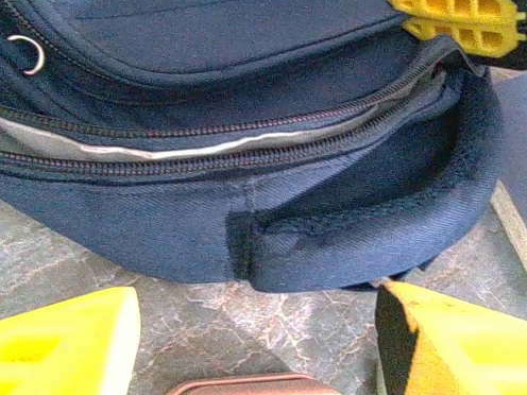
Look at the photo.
relative to the metal zipper slider near (38, 66), is the bag near (185, 79) left or right in the picture?
[1] left
[2] right
[2] right

Will moving the gripper forward by 3 cm undershoot the metal zipper slider near (38, 66) at the fingertips?
[1] Yes
[2] No
[1] Yes

